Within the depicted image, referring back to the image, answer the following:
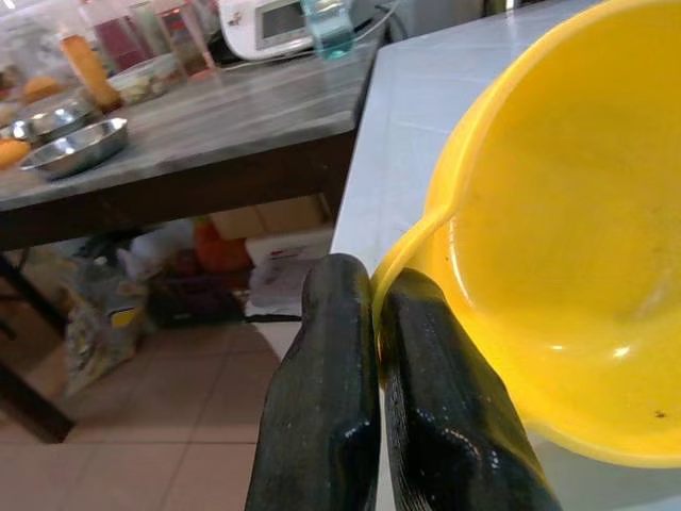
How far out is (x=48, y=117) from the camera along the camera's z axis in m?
0.827

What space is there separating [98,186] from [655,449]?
0.601m

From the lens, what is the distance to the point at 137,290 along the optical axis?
1297mm

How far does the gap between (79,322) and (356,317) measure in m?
1.433

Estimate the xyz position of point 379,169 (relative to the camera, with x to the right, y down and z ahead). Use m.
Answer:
(0.025, -0.061, 0.316)

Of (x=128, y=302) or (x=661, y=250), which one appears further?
(x=128, y=302)

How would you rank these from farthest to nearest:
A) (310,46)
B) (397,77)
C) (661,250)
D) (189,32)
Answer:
(189,32) → (310,46) → (397,77) → (661,250)

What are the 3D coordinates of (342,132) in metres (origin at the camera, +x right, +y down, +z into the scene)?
(-0.003, -0.127, 0.454)

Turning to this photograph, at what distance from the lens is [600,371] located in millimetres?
139

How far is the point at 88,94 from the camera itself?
2.974 ft

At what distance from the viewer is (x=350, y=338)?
6.8 cm

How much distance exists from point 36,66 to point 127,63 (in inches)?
12.58

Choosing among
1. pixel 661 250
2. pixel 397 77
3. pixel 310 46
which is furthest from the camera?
pixel 310 46

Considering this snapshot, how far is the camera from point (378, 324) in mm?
89

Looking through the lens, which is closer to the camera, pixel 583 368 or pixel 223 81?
pixel 583 368

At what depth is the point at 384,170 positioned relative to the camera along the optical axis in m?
0.312

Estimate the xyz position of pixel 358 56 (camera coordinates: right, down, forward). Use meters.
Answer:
(0.019, -0.303, 0.664)

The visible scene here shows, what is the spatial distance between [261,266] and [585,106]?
1.009 m

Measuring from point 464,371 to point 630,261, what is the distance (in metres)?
0.115

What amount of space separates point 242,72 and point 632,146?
83.4cm

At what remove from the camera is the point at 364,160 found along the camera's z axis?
1.114 feet

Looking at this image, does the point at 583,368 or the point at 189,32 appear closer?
the point at 583,368

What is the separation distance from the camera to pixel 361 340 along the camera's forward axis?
0.224 ft
